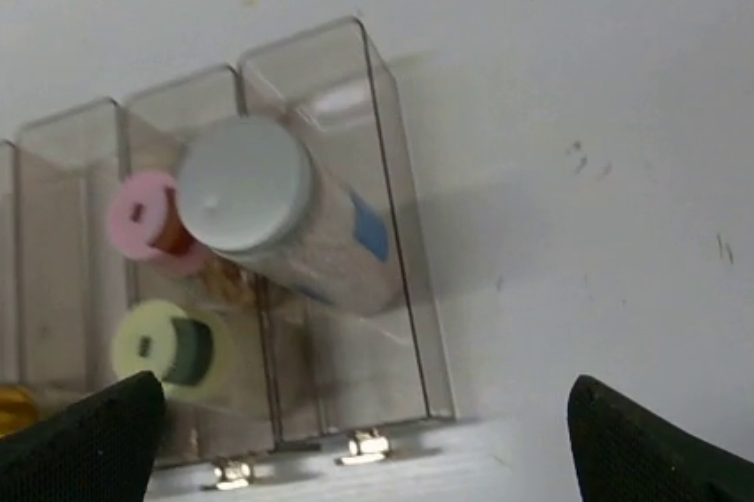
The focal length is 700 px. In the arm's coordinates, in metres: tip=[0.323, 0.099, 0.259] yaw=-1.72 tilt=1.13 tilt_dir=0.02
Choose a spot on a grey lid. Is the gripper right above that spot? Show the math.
Grey lid: pixel (243, 187)
Where the gripper would land: (531, 434)
Gap right in the image ≈ -0.082 m
Gap up in the image ≈ 0.089 m
Image right, in the arm's axes = (cos(yaw), sin(yaw)) = (cos(-1.72), sin(-1.72)) = (-0.149, -0.989)
Image up, in the arm's axes = (-sin(yaw), cos(yaw)) = (0.989, -0.149)
Move = gap right × image right + gap up × image up = -0.082 × (-0.149, -0.989) + 0.089 × (0.989, -0.149) = (0.100, 0.068) m
Goal = tip + move = (0.323, 0.099) + (0.100, 0.068) = (0.423, 0.167) m
Length of the move = √(0.100² + 0.068²) = 0.121 m
Lined up (within 0.02 m)? 0.121 ≥ 0.02, so no
